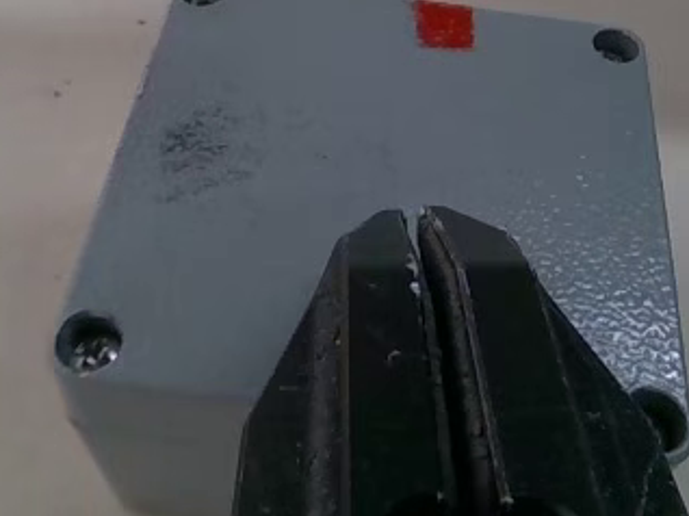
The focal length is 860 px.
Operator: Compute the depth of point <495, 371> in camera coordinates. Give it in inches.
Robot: 2.7 inches
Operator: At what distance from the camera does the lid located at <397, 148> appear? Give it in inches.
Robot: 4.7 inches
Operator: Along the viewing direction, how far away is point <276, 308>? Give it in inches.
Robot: 4.2 inches
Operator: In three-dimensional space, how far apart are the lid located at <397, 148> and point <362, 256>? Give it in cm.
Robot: 3.5 centimeters
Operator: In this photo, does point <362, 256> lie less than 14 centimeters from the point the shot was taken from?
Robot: yes
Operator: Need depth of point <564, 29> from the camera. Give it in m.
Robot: 0.135 meters
